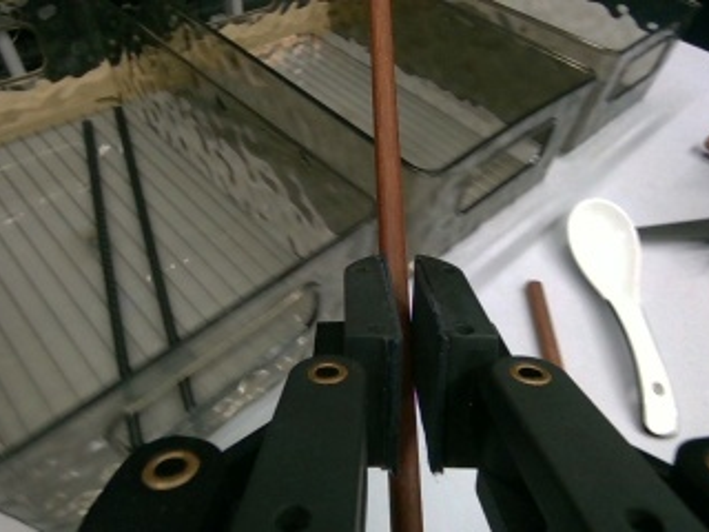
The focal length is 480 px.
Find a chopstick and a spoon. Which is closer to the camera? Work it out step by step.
Chopstick: at (404, 477), depth ≈ 8.8 cm
Spoon: at (603, 233), depth ≈ 27.8 cm
Compare the depths: 8.8 < 27.8
Closer: chopstick
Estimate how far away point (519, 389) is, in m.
0.07
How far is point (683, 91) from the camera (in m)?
0.43
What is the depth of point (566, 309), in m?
0.26
